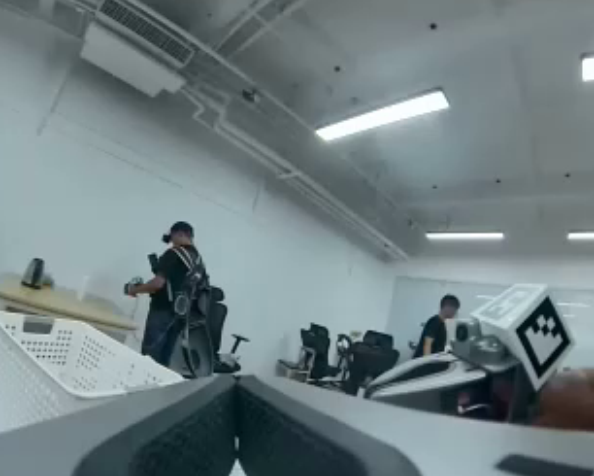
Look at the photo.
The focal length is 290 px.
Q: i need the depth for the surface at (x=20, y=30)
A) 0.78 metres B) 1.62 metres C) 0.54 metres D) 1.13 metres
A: B
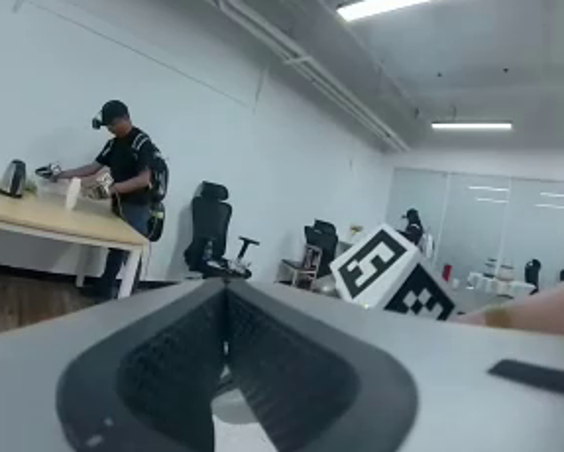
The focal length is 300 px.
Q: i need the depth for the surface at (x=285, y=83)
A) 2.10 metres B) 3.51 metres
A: B
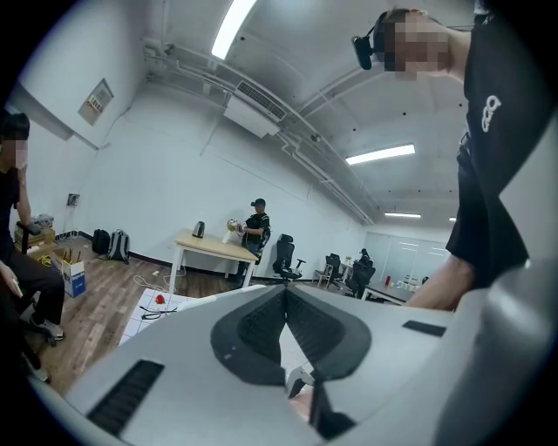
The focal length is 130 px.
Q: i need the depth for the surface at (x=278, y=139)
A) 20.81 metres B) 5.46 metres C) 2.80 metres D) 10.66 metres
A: C
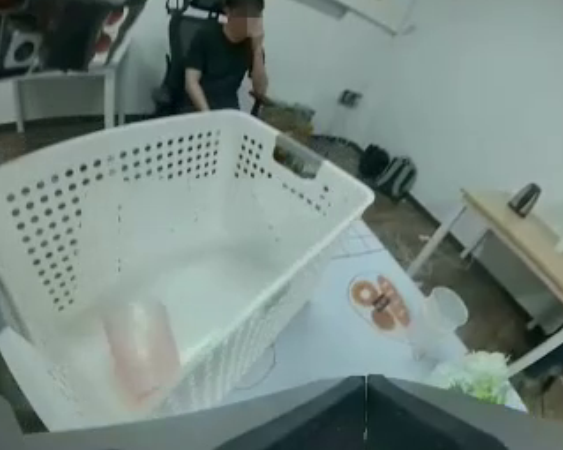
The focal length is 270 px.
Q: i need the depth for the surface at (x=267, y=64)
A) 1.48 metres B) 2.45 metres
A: B
